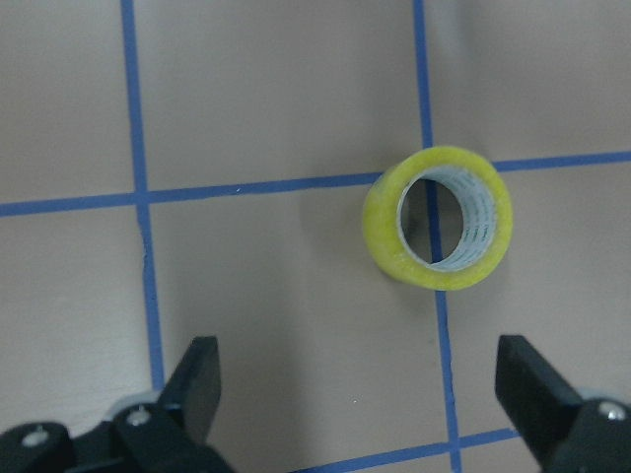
Estimate how far from the lens pixel 326,218 is. (in m) Leave out the unit. 0.388
between pixel 148,327 and pixel 557,309 which is further from camera pixel 557,309
For this image, determine the depth of pixel 104,214. (in m) Leave out the unit. 0.361
Pixel 95,94 is how far from the camera? (in m) Leave out the unit. 0.361
depth of pixel 109,363
(in m) Leave out the unit. 0.359
